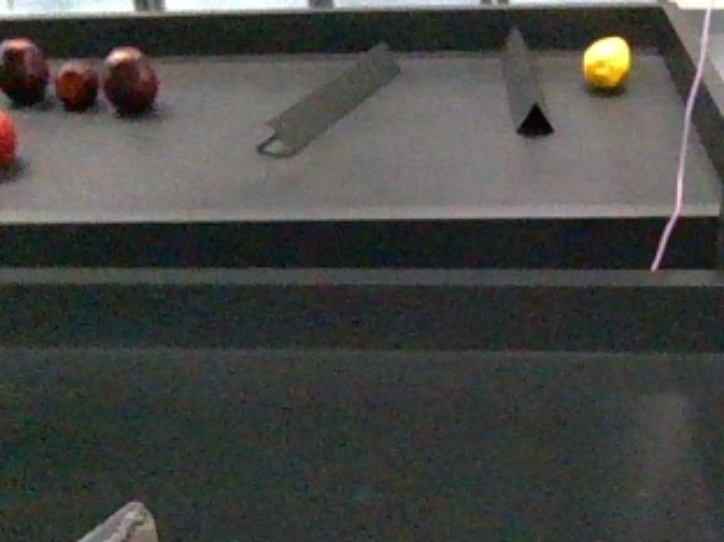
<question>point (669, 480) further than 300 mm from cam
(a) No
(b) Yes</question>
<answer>b</answer>
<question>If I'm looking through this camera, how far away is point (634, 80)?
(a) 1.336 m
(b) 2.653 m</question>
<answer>a</answer>
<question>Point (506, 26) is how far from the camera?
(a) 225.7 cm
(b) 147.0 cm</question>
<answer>b</answer>
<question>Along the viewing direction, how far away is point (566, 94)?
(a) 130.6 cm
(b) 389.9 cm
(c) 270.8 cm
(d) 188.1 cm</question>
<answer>a</answer>
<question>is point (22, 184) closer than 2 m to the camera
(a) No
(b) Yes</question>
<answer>b</answer>
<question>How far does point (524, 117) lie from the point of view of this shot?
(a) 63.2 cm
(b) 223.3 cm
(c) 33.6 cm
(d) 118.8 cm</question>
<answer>d</answer>
